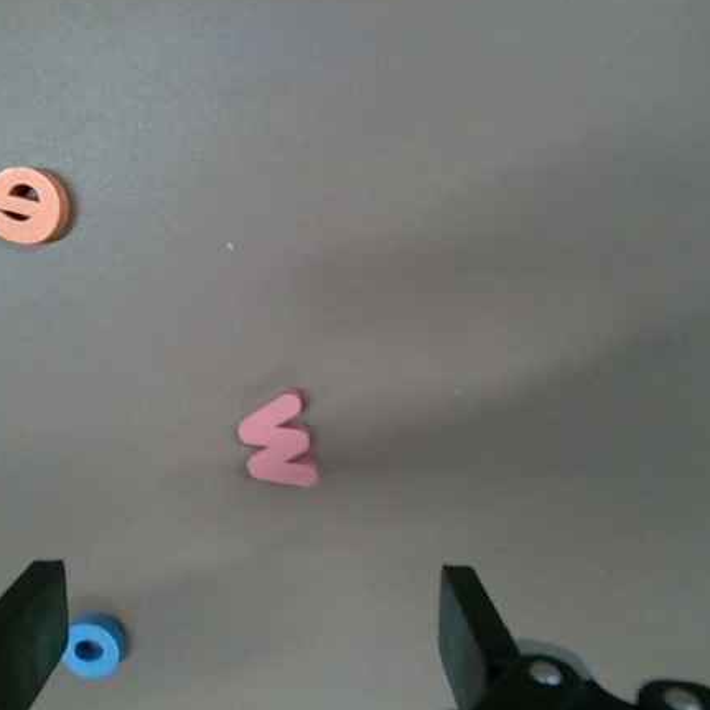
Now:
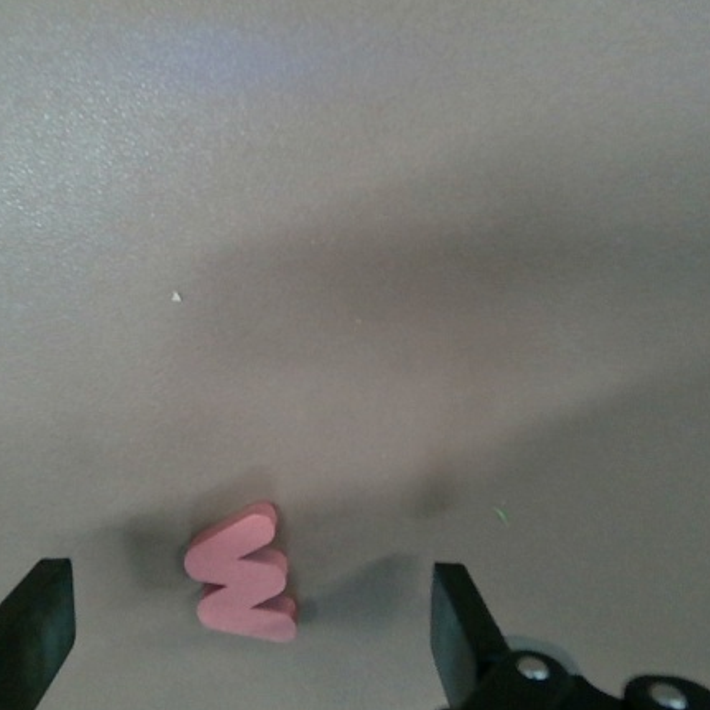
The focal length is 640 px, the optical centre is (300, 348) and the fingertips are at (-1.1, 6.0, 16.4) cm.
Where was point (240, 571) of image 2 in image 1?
[276, 436]
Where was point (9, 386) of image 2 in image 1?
[113, 312]
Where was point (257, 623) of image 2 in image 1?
[289, 473]
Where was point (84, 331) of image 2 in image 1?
[165, 271]
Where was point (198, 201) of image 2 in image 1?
[244, 179]
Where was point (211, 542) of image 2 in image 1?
[257, 415]
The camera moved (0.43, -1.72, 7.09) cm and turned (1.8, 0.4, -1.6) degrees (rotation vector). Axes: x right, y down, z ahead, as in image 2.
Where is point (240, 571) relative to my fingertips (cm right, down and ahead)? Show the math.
Same point in image 1: (276, 436)
Lens distortion: small
With the camera's turn undone = (276, 436) rotated by (-1.8, -0.4, 1.6) degrees = (269, 456)
Parallax in y = 456 - 571 = -115 px
Pixels from centre = 456 - 348 = 108 px
Depth = (focal length × move down - pixels from centre × move ahead) / parallax = (640 × (-1.72) - 108 × 7.09) / (-115) = (-1100.8 - 765.72) / (-115) = -1866.52 / (-115) = 16.2 cm
Right of the camera = (x - centre x) × depth / focal length = (240 - 300) × 16.2 / 640 = -1.5 cm
Down from the camera = (y - centre y) × depth / focal length = (571 - 348) × 16.2 / 640 = 5.6 cm
Offset = (right, down, depth) - fingertips = (-1.5, 5.6, 16.2) - (-1.1, 6.0, 16.4) = (-0.4, -0.4, -0.2) cm
If I closed now, would that point be between the fingertips? yes
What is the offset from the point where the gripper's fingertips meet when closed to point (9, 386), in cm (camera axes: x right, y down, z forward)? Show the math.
Same point in image 1: (113, 312)
Lens distortion: small
With the camera's turn undone = (113, 312) rotated by (-1.8, -0.4, 1.6) degrees = (109, 327)
Parallax in x = 109 - 9 = 100 px
Pixels from centre = 109 - 300 = -191 px
Depth = (focal length × move right - pixels from centre × move ahead) / parallax = (640 × 0.43 - (-191) × 7.09) / 100 = (275.2 - (-1354.19)) / 100 = 1629.39 / 100 = 16.3 cm
Right of the camera = (x - centre x) × depth / focal length = (9 - 300) × 16.3 / 640 = -7.4 cm
Down from the camera = (y - centre y) × depth / focal length = (386 - 348) × 16.3 / 640 = 1.0 cm
Offset = (right, down, depth) - fingertips = (-7.4, 1.0, 16.3) - (-1.1, 6.0, 16.4) = (-6.3, -5.0, -0.1) cm
If I closed now, would that point be between the fingertips? no
